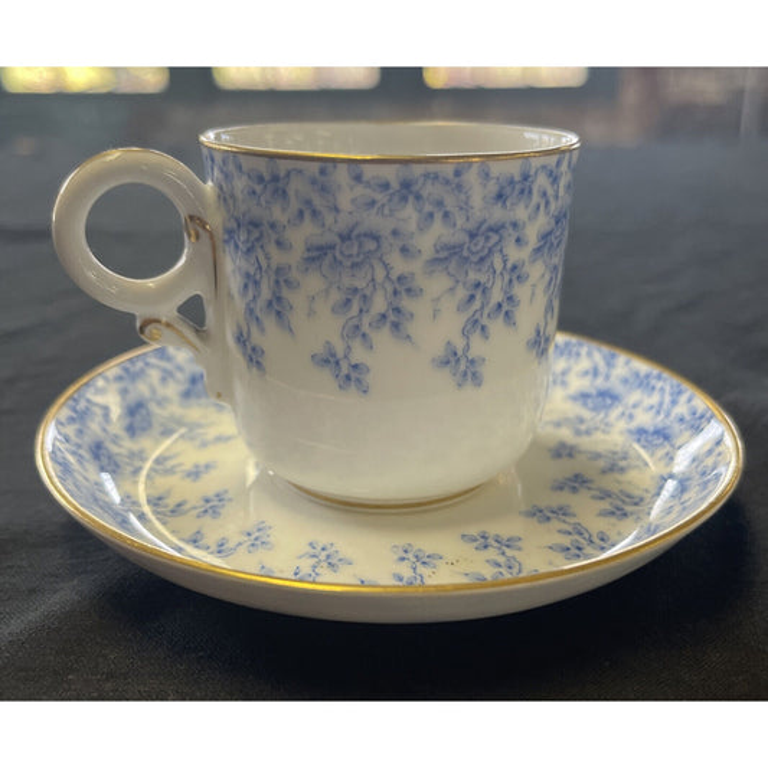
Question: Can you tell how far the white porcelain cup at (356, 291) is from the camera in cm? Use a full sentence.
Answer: Measured from the camera, the white porcelain cup at (356, 291) is 23.0 centimetres away.

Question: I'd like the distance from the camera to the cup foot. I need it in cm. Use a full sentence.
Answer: Judging by eye, the cup foot is 25.0 centimetres from the camera.

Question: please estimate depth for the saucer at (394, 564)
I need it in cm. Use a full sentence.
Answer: From the lens, the saucer at (394, 564) is about 23.7 centimetres away.

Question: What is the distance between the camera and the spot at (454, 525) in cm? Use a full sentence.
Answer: The range from the camera to the spot at (454, 525) is 25.0 centimetres.

